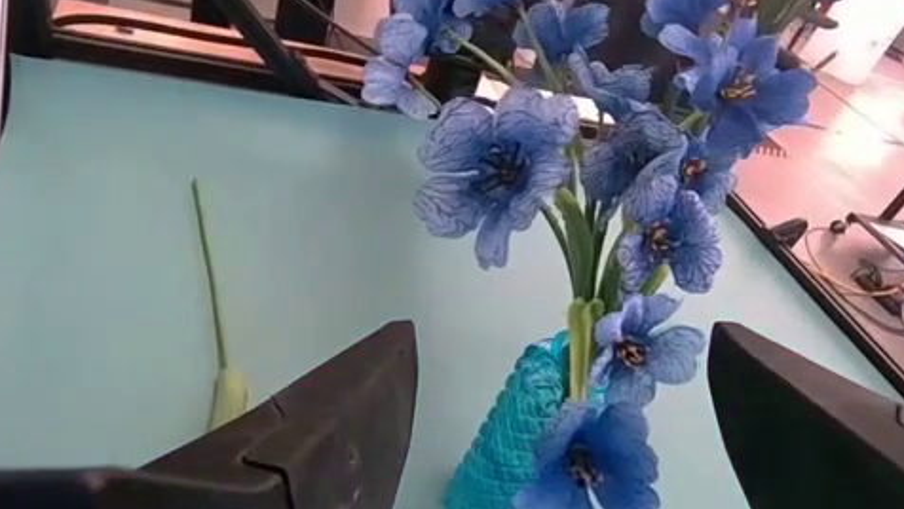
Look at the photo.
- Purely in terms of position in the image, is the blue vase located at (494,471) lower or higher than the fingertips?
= lower
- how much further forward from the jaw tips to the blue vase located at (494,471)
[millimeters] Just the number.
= 143
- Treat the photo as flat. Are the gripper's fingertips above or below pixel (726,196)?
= below
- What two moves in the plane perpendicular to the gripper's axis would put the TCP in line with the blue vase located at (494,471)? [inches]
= 0.7 to the left / 6.0 down
